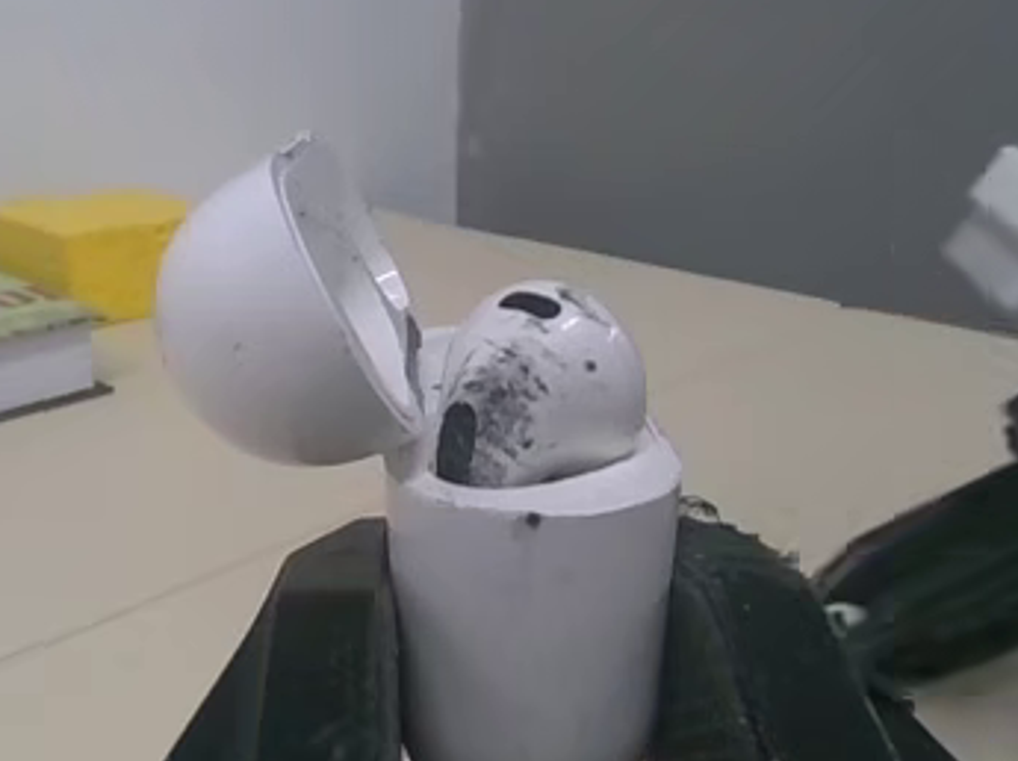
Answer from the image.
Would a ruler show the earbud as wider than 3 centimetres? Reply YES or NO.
NO

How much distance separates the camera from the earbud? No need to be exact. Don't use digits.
eight centimetres

